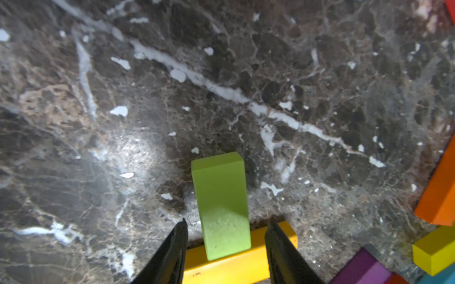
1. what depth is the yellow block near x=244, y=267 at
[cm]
about 10.8cm
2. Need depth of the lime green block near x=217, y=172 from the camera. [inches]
about 3.5in
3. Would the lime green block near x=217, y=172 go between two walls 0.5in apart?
no
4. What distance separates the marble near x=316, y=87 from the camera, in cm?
about 10.4cm
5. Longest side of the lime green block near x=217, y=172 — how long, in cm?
about 6.2cm
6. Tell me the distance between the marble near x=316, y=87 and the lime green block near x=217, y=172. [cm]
about 8.2cm
